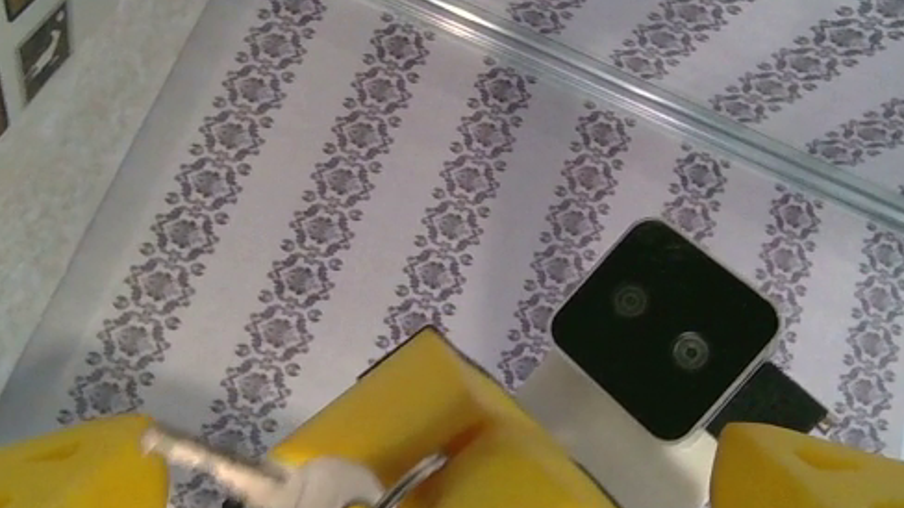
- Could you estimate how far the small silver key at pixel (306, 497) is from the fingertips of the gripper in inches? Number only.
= 0.8
